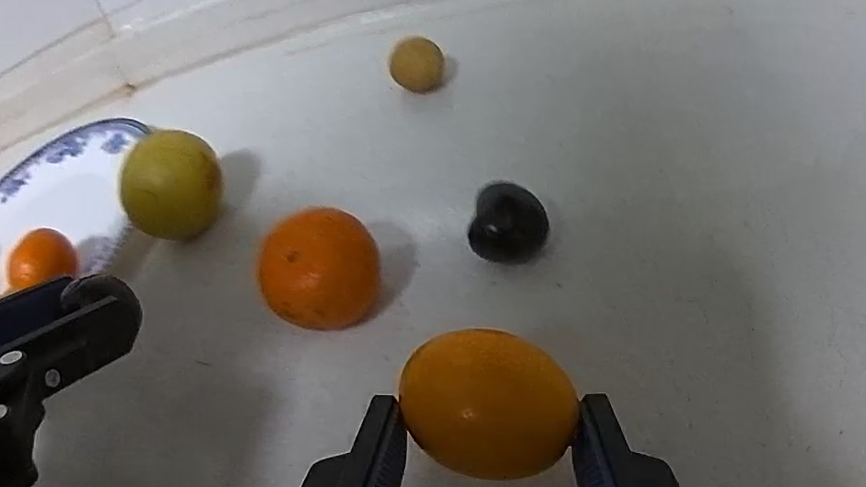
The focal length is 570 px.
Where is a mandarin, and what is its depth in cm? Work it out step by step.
Position in the image: (490, 403)
Endpoints: (405, 364), (569, 446)
Span in the image = √((569 - 405)² + (446 - 364)²) = 183 px
Physical span ≈ 3.6 cm
Depth = focal length · physical span / span in the image = 570 · 3.6 / 183 = 11.2 cm
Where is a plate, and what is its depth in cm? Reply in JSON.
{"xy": [48, 168], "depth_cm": 29.7}
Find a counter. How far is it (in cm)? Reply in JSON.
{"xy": [849, 316], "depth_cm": 15.9}
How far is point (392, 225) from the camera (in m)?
0.216
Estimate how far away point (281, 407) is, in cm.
17.1
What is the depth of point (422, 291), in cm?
19.3
